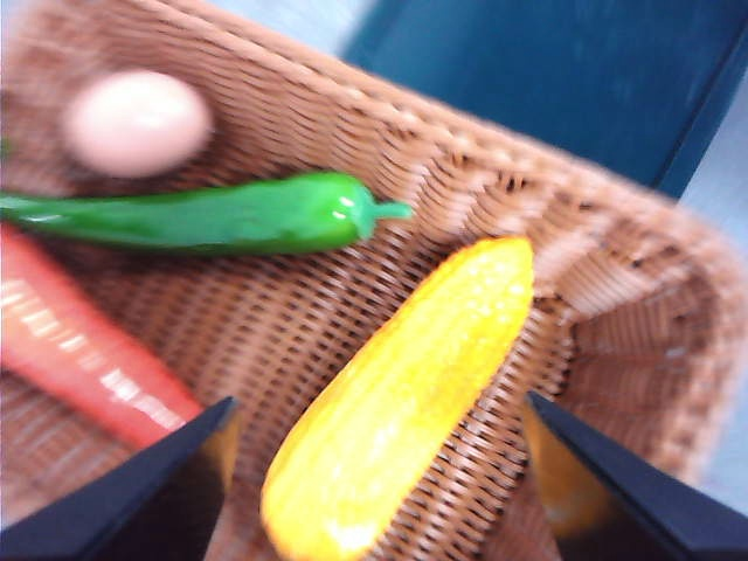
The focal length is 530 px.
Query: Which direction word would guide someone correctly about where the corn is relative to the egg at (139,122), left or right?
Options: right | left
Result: right
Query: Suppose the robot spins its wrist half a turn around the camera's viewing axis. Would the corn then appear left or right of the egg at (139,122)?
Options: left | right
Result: left
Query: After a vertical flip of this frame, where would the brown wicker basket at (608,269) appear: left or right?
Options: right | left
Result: right
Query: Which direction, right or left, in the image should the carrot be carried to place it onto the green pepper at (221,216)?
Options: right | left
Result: right
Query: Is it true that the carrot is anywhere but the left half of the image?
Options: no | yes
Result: no
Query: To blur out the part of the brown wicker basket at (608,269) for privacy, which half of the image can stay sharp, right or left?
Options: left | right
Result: left
